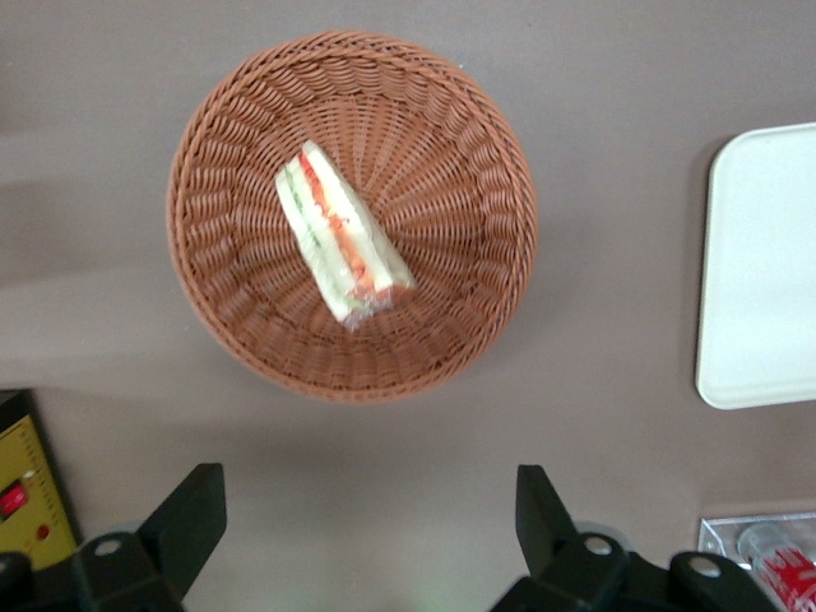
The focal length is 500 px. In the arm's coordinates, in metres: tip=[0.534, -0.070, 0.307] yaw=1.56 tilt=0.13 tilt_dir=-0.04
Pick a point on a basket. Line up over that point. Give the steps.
Basket: at (230, 307)
Going straight down, the gripper lands at: (397, 272)
Gap right in the picture ~ -0.144 m
Gap up in the picture ~ -0.022 m
Picture right, in the arm's axes = (cos(yaw), sin(yaw)) = (cos(1.56), sin(1.56)) = (0.011, 1.000)
Picture up, in the arm's axes = (-sin(yaw), cos(yaw)) = (-1.000, 0.011)
Move = gap right * picture right + gap up * picture up = -0.144 * (0.011, 1.000) + (-0.022) * (-1.000, 0.011) = (0.020, -0.144) m
Goal = tip + move = (0.534, -0.070) + (0.020, -0.144) = (0.554, -0.214) m
Length of the move = sqrt(0.020**2 + (-0.144)**2) = 0.145 m
Lined up before moving (within 0.02 m)? 0.145 >= 0.02, so no
